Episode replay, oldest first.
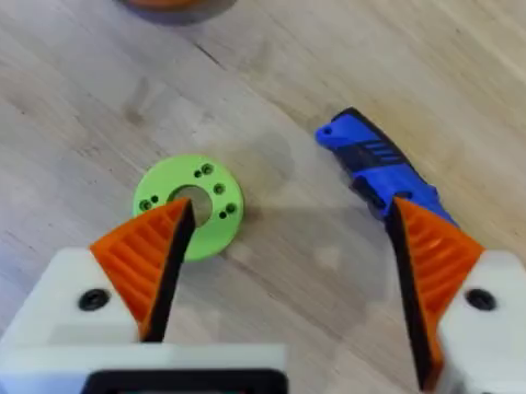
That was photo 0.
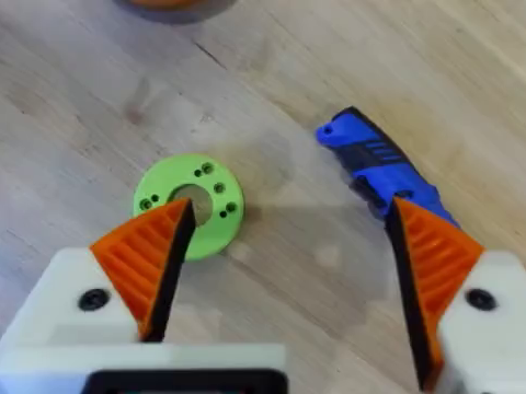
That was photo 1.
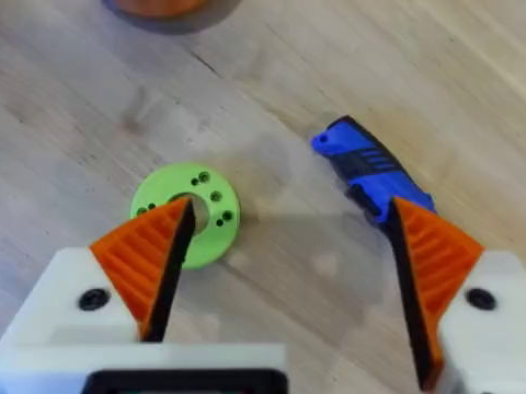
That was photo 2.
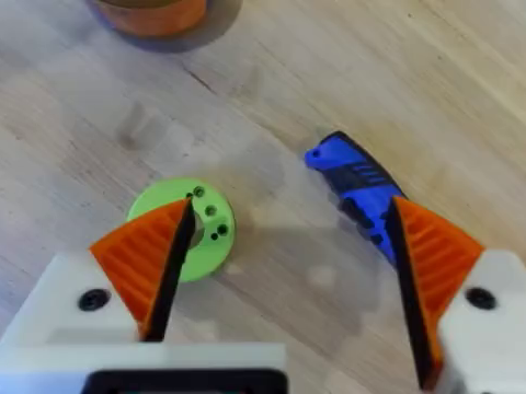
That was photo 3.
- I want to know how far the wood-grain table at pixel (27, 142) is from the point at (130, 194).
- 96 millimeters
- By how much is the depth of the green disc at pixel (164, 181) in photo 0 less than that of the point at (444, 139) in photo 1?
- 51 millimeters
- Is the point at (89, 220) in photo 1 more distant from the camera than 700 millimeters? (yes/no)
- no
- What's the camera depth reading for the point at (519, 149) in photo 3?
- 412 millimeters
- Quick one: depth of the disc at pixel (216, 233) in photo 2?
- 337 millimeters
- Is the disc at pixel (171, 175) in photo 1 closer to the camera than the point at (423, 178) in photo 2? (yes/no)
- yes
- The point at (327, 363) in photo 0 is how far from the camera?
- 361 millimeters
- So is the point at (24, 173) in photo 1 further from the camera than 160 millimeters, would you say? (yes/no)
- yes
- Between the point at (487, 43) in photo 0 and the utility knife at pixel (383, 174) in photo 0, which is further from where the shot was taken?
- the point at (487, 43) in photo 0
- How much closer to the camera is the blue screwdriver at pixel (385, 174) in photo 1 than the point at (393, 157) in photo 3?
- 57 millimeters
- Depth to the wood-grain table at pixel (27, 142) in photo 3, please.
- 349 millimeters
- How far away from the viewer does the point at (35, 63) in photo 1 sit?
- 343 millimeters
